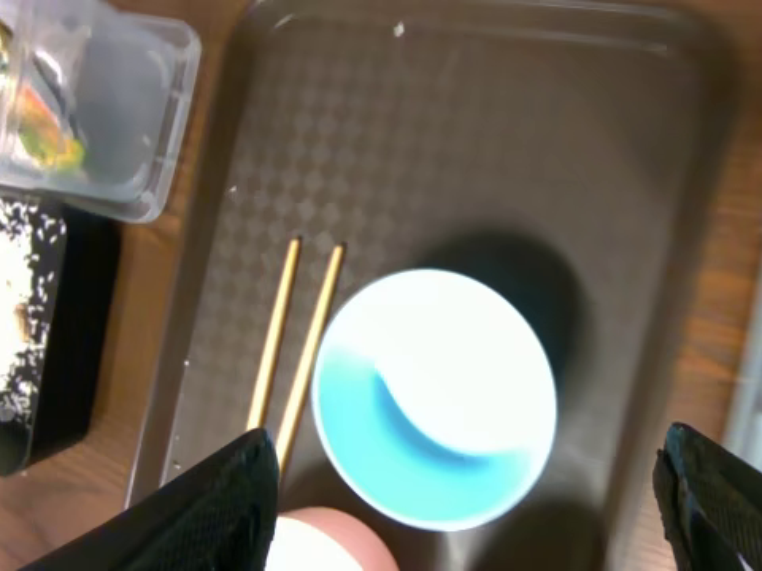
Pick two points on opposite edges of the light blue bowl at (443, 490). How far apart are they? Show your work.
Real size ≈ 11.6 cm
Edges: (314, 376), (524, 494)
Apparent size = sqrt((524 - 314)^2 + (494 - 376)^2) = 241 px
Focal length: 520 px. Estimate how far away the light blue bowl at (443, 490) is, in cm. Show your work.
Depth = focal length * real size / apparent size = 520 * 11.6 / 241 = 25.0 cm
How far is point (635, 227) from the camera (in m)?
0.26
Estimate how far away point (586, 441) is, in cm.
26.4
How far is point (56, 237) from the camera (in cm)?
38.0
